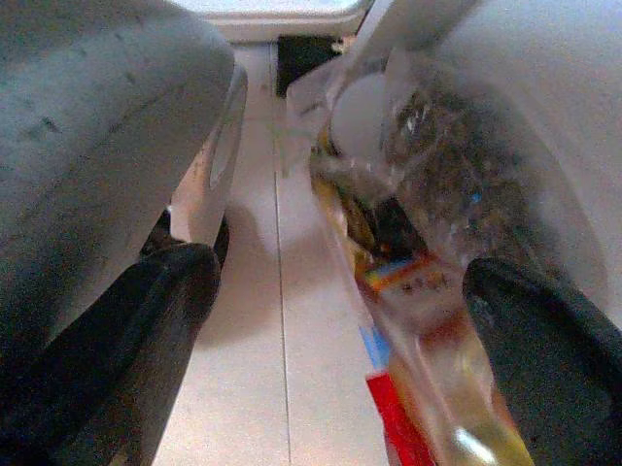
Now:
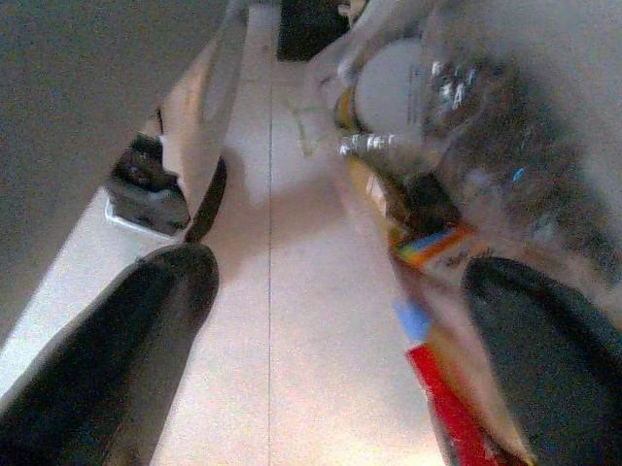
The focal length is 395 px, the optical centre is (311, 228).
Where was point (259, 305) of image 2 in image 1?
[276, 359]
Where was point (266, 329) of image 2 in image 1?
[284, 383]
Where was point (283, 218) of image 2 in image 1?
[292, 271]
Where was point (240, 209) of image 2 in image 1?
[250, 265]
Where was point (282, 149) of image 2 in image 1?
[286, 204]
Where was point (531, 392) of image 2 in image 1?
on the gripper
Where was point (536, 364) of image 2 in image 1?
on the gripper
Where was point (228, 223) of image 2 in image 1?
[240, 280]
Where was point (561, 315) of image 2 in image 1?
on the gripper
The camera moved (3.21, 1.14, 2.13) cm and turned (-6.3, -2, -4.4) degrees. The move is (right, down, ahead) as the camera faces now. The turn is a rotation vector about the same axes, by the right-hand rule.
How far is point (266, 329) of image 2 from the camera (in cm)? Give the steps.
Same point in image 1: (284, 383)
Lens distortion: small
Without the rotation = (284, 383) rotated by (6.3, 2, 4.4) degrees = (289, 333)
Disparity in x = 289 − 266 = 23 px
Pixels from centre = 289 − 311 = -22 px
Depth = (focal length × move right − pixels from centre × move ahead) / disparity = (395 × 3.21 − (-22) × 2.13) / 23 = (1267.95 − (-46.86)) / 23 = 1314.81 / 23 = 57.2 cm
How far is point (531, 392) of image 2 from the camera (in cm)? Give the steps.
Same point in image 1: it moves with the camera, so can't triangulate
Depth by eye ≈ 7.6 cm
